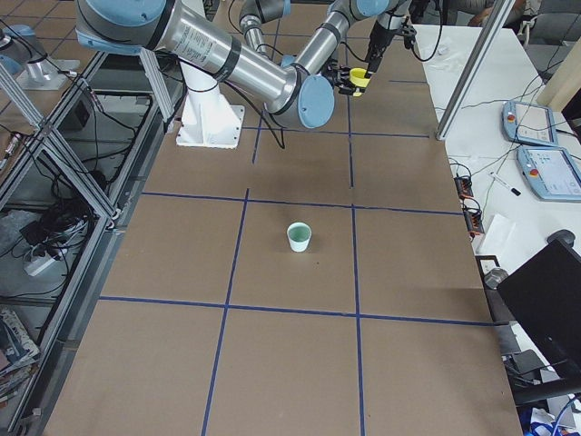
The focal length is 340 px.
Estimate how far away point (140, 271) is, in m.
1.09
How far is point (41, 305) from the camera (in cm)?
177.7
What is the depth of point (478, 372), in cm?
91.8
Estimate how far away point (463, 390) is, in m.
0.89
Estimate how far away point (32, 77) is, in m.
1.70
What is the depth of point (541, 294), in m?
0.84
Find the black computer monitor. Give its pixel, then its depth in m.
(543, 297), 0.829 m
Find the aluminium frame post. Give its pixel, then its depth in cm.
(498, 17), 101.9 cm
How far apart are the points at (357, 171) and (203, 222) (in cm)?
63.0
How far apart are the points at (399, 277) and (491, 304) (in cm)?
29.1
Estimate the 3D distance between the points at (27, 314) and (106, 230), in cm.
59.0
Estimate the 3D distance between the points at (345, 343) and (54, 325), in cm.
155.2
